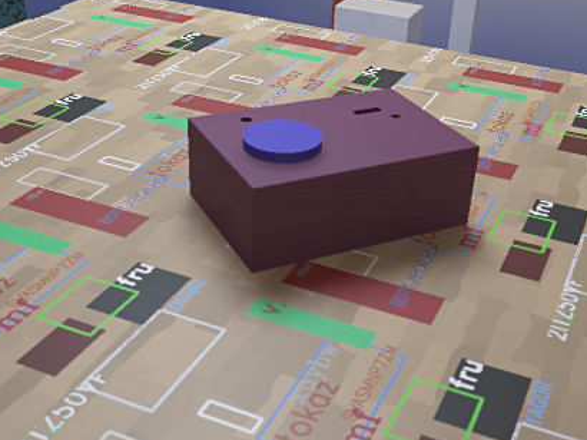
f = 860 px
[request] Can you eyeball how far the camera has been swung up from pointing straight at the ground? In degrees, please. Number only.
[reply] 60
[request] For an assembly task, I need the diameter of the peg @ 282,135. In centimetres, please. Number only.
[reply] 4
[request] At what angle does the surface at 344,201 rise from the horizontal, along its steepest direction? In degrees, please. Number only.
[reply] 90
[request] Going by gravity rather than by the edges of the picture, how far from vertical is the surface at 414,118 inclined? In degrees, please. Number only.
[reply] 90
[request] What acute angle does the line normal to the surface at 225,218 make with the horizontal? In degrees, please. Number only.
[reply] 0
